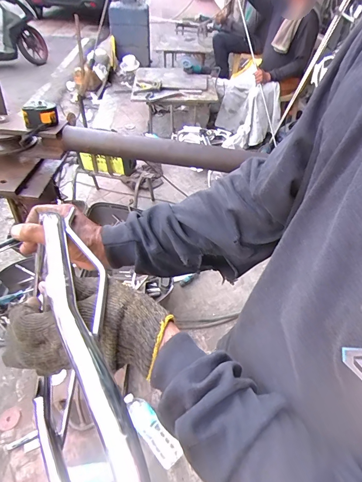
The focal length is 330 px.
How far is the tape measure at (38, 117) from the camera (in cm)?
58.3
